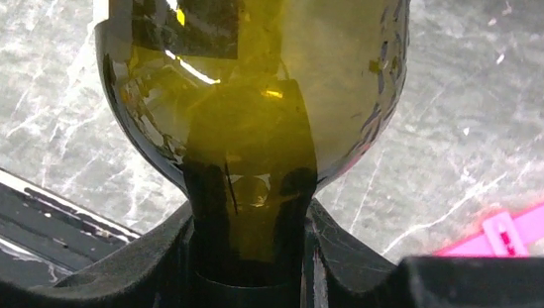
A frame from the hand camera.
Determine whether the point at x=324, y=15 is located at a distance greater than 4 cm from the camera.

yes

